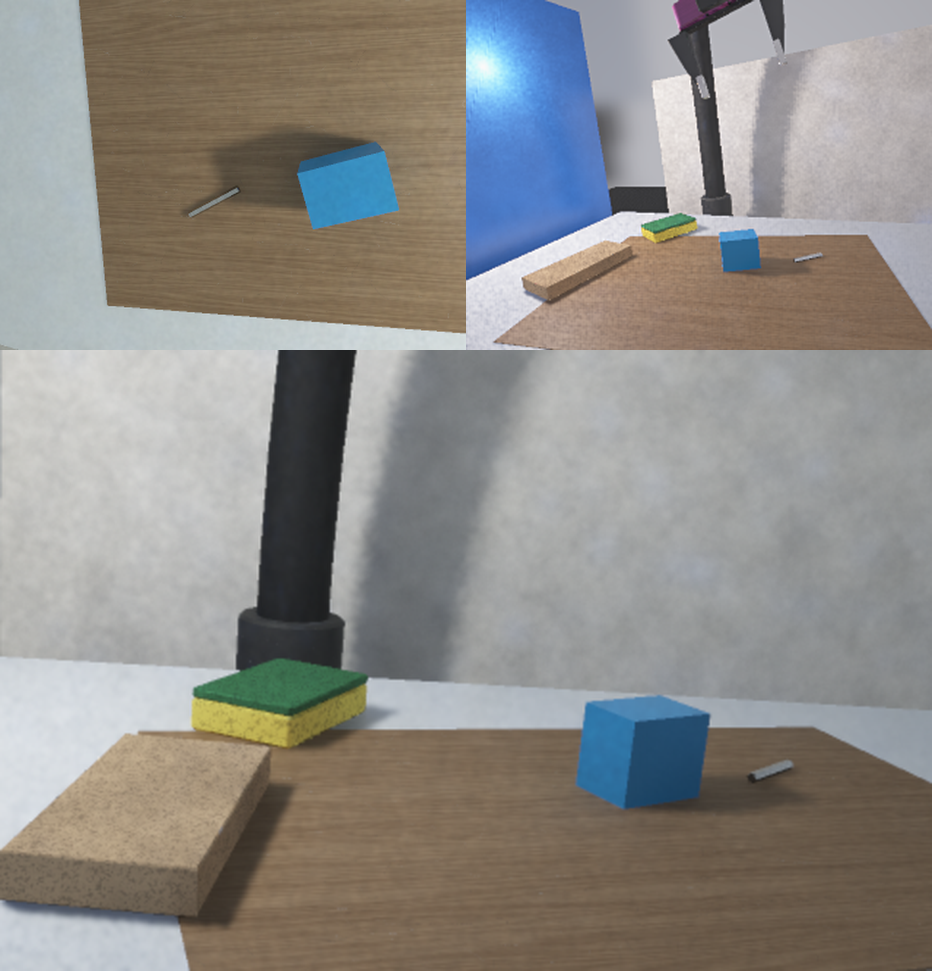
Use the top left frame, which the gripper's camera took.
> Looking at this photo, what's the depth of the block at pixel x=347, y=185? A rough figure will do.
31 centimetres
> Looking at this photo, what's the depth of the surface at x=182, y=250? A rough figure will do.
40 centimetres
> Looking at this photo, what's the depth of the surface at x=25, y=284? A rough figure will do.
44 centimetres
